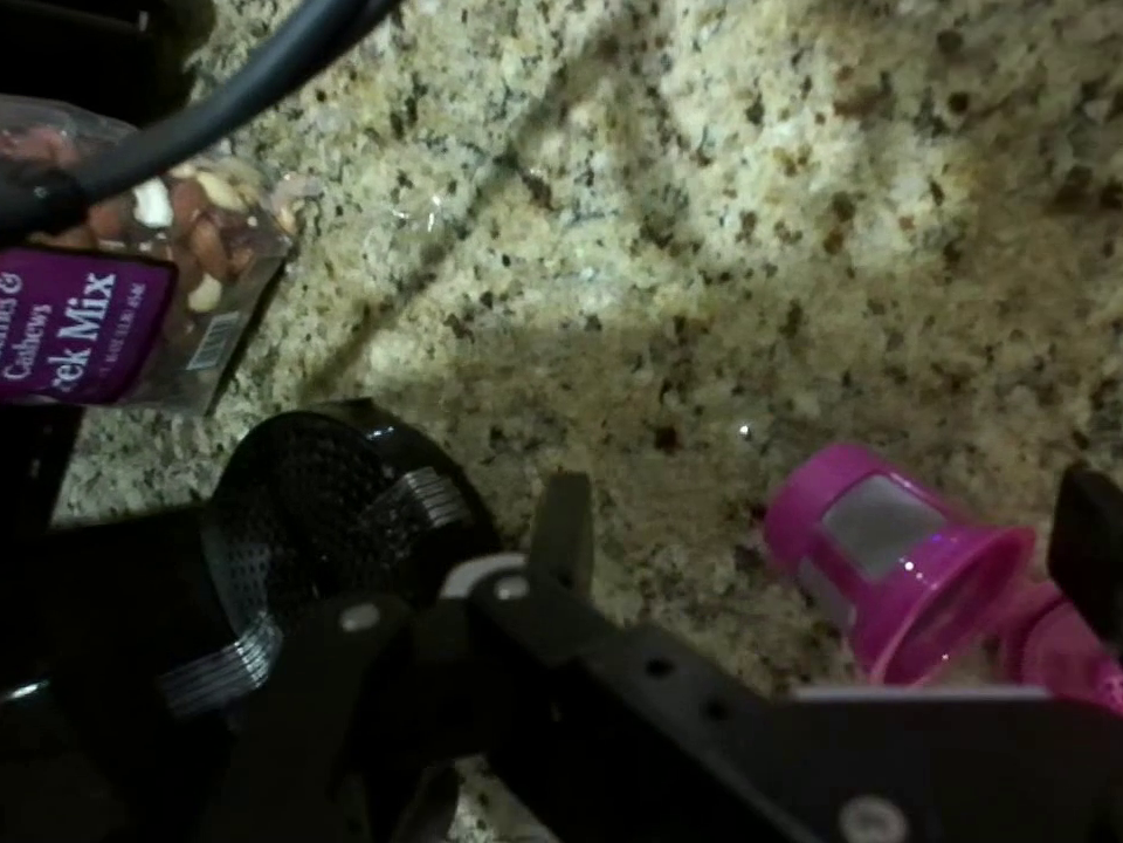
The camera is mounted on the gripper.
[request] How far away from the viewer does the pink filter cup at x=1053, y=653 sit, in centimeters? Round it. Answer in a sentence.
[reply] The camera is separated from the pink filter cup at x=1053, y=653 by 20 cm.
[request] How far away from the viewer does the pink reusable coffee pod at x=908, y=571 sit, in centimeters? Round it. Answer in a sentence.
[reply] The camera is separated from the pink reusable coffee pod at x=908, y=571 by 17 cm.
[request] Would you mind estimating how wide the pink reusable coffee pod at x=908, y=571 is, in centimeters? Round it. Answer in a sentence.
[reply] The pink reusable coffee pod at x=908, y=571 is roughly 4 cm across.
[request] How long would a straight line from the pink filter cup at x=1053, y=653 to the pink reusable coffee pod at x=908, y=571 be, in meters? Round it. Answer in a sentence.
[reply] The distance separating the pink filter cup at x=1053, y=653 and the pink reusable coffee pod at x=908, y=571 is roughly 0.06 m.
